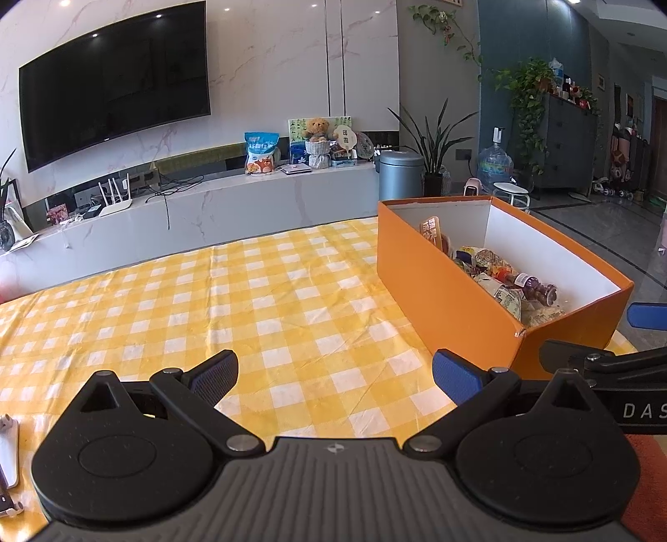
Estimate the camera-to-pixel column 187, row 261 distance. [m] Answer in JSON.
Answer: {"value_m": 0.54}
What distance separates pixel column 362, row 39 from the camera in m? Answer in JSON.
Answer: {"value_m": 1.46}
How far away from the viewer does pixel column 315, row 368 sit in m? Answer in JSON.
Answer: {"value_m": 0.32}
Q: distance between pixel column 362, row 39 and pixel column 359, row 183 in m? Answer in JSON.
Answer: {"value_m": 0.93}
